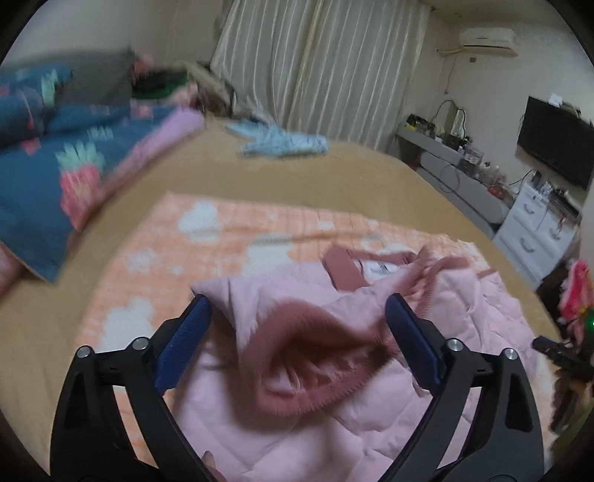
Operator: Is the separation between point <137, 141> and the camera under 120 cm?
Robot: Yes.
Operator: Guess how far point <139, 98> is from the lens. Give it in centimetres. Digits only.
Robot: 120.0
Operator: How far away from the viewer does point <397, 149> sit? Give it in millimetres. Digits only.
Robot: 2594
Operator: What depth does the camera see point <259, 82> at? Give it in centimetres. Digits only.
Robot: 200.7
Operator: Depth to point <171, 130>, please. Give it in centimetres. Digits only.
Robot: 77.2
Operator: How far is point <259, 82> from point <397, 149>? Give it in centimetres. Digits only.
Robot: 186.3
